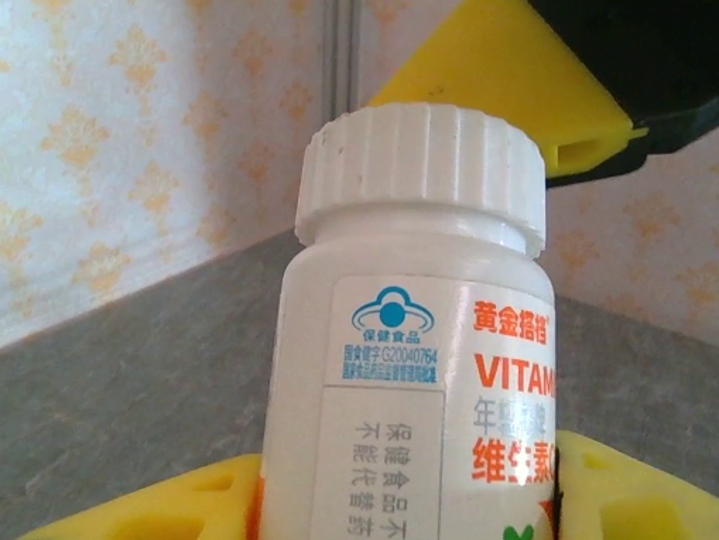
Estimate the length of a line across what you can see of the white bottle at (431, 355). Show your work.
Actual span ≈ 3.8 cm
Opposite edges: (274, 354), (554, 356)
Span in pixels = sqrt((554 - 274)^2 + (356 - 354)^2) = 280 px
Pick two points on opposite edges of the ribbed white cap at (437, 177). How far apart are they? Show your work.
Actual span ≈ 3.5 cm
Opposite edges: (304, 170), (544, 183)
Span in pixels = sqrt((544 - 304)^2 + (183 - 170)^2) = 240 px
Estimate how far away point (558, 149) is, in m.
0.13
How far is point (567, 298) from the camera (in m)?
0.62
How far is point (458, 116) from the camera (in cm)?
7.5
